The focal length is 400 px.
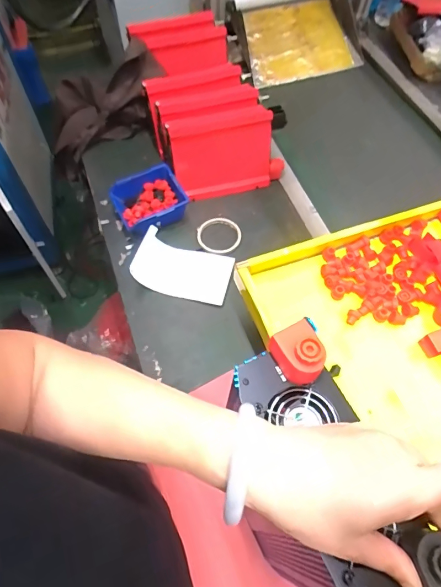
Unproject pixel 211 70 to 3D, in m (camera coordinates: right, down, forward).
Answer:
(-0.020, -0.458, 0.802)

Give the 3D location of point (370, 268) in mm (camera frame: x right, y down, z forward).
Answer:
(236, -41, 629)

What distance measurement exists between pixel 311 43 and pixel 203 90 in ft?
1.48

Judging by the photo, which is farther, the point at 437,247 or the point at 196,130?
the point at 196,130

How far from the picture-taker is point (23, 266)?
1.38m

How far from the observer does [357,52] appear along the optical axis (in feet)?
3.38

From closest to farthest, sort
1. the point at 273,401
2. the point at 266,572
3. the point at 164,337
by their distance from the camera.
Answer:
the point at 273,401 < the point at 266,572 < the point at 164,337

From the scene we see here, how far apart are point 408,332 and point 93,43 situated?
72.58 inches

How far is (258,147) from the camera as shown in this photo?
2.628ft

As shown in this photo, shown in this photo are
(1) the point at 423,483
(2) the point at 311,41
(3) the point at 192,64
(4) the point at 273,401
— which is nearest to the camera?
(1) the point at 423,483

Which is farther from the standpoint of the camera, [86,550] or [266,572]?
[266,572]

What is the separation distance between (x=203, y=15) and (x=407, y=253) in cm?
67.1

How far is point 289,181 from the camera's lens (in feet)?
2.80

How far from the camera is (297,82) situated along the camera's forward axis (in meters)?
1.03

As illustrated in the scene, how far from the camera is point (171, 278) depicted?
75.5 centimetres

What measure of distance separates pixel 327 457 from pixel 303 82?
40.76 inches

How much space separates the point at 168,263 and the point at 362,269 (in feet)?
1.15

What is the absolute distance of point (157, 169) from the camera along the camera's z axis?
2.607ft

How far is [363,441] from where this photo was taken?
0.840 feet

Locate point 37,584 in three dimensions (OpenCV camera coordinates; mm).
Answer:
(-86, 136, 194)

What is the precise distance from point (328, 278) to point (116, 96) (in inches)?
24.43

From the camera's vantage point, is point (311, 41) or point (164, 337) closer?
point (164, 337)

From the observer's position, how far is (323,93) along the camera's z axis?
1.07m
